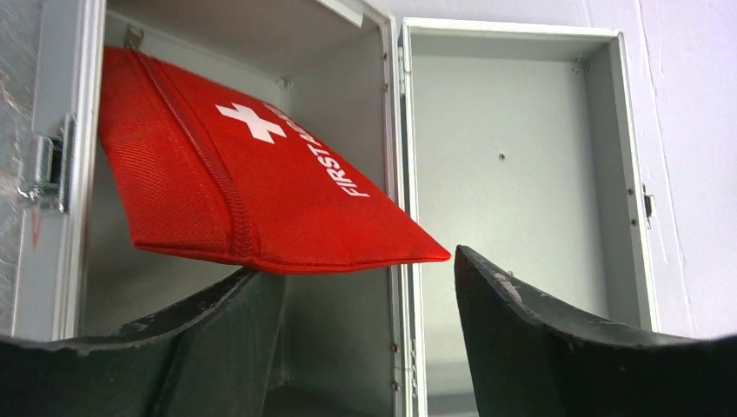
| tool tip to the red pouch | 54 mm |
